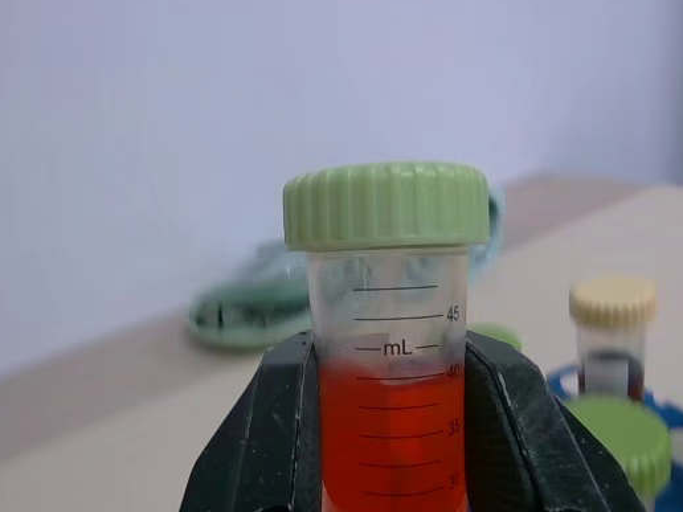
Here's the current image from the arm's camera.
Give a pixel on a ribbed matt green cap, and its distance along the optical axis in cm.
(388,204), 7.3 cm
